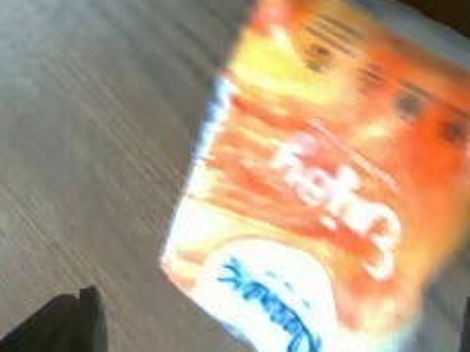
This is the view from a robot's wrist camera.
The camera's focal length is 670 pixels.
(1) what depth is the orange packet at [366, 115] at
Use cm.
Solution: 11.2 centimeters
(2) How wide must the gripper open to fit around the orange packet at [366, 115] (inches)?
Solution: 2.0 inches
